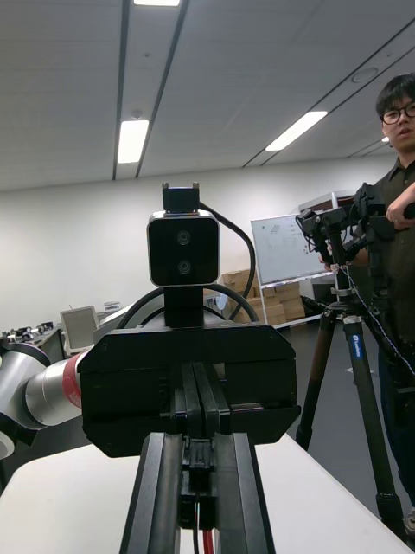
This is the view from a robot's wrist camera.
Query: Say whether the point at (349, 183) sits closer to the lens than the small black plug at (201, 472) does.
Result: No.
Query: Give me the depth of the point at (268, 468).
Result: 0.76 metres.
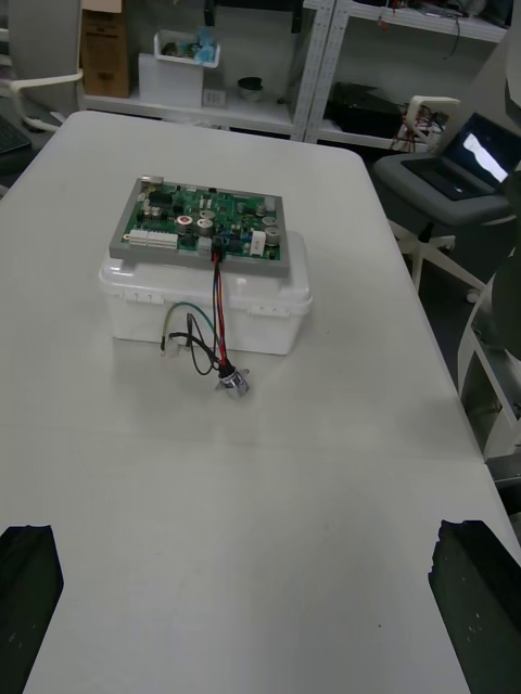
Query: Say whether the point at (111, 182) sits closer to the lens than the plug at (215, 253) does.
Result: No.
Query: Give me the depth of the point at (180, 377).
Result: 0.53 metres.
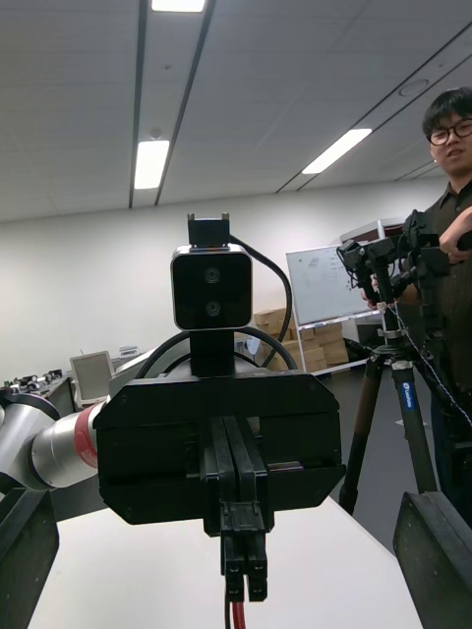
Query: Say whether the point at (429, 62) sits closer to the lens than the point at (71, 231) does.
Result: Yes.
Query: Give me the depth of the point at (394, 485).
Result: 2.27 metres.
